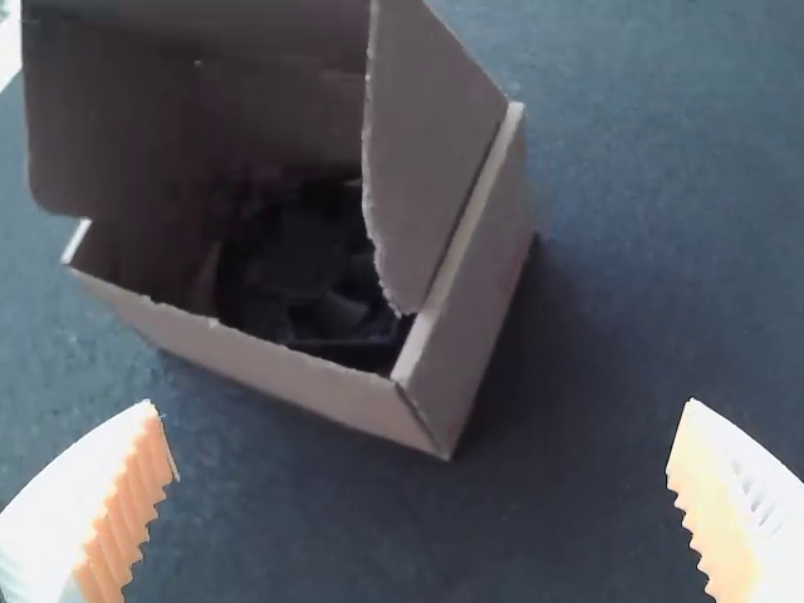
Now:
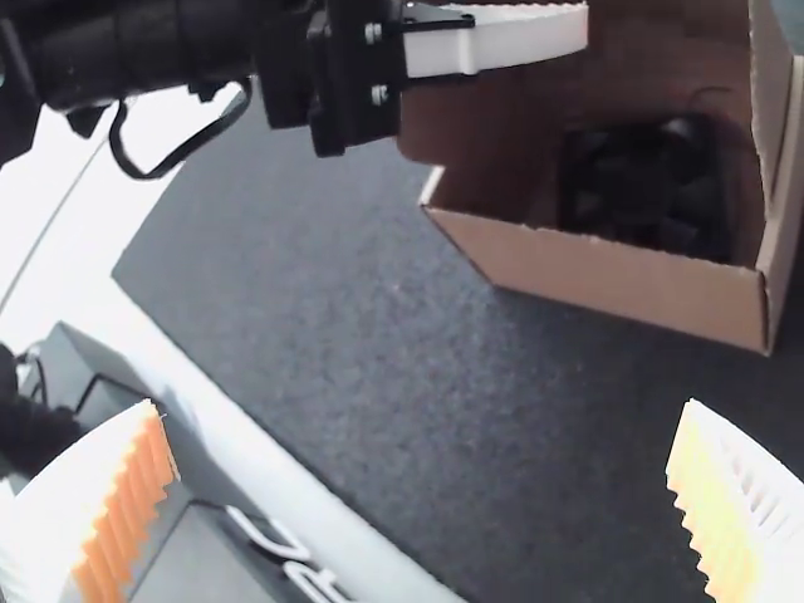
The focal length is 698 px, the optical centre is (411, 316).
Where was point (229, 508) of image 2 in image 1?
out of view
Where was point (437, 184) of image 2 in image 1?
[82, 241]
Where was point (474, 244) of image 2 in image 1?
[121, 309]
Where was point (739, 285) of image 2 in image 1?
[375, 392]
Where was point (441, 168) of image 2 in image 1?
[87, 222]
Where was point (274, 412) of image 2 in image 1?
out of view
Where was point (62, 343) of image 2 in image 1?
out of view
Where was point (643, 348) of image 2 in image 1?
[299, 436]
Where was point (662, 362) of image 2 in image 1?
[318, 454]
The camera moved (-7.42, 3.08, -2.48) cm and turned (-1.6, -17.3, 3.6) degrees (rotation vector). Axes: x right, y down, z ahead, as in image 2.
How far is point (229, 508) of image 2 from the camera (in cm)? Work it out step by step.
In image 1: out of view, so can't triangulate
Depth by eye ~ 38.9 cm
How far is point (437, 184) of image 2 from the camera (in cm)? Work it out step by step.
In image 1: (82, 241)
Lens distortion: too large to triangulate
Depth by eye ~ 34.4 cm
